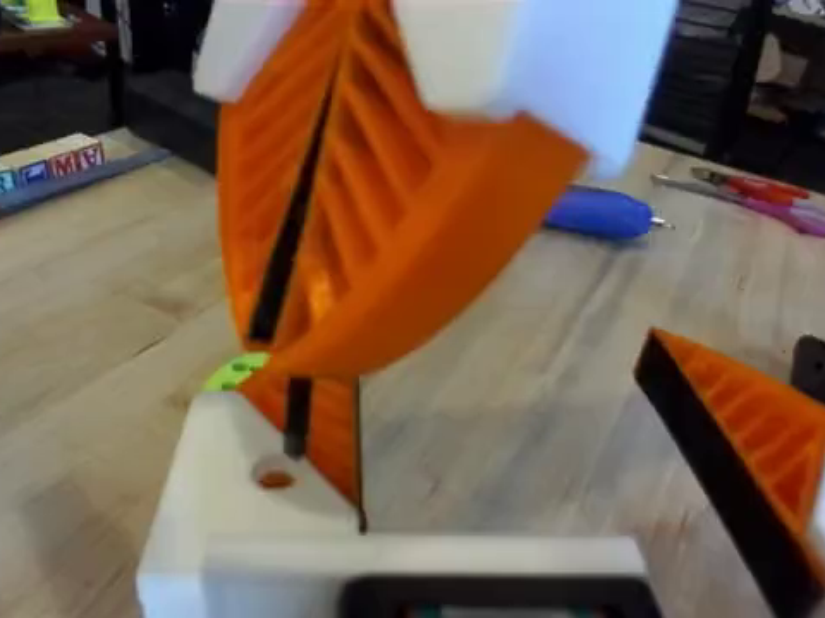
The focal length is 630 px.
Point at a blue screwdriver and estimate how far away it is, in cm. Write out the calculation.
Location: (597, 213)
Edges: (606, 239), (615, 192)
Size in pixels = √((615 - 606)² + (239 - 192)²) = 48 px
Real size ≈ 4.5 cm
Depth = focal length · real size / size in pixels = 630 · 4.5 / 48 = 59.1 cm
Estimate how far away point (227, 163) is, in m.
0.159
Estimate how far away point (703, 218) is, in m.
0.691
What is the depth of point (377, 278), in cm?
10.4
